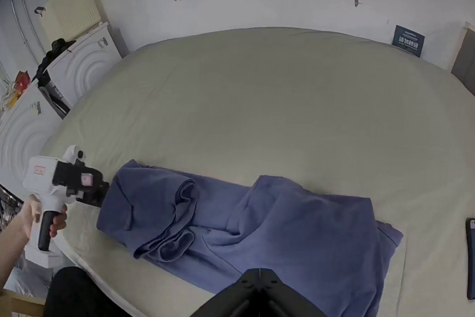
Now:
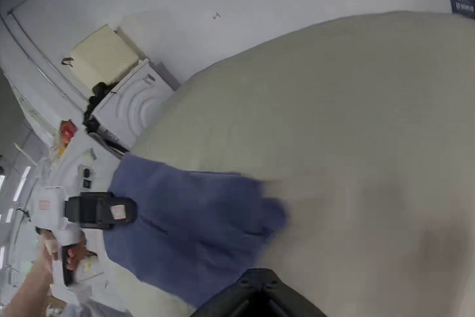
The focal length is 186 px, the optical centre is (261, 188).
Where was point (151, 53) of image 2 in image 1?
[113, 17]
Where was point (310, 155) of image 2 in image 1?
[175, 130]
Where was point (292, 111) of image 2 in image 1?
[181, 101]
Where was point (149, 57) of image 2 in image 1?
[109, 21]
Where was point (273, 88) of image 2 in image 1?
[182, 80]
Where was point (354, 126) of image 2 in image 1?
[207, 116]
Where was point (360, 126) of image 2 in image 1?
[211, 116]
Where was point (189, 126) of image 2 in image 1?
[120, 98]
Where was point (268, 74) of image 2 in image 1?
[187, 67]
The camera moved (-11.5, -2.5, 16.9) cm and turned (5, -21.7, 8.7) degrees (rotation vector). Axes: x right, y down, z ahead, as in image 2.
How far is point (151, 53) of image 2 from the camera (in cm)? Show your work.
Same point in image 1: (113, 17)
Lens distortion: too large to triangulate
Depth by eye ≈ 100.0 cm
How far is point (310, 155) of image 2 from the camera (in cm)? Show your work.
Same point in image 1: (175, 130)
Lens distortion: too large to triangulate
Depth by eye ≈ 23.7 cm
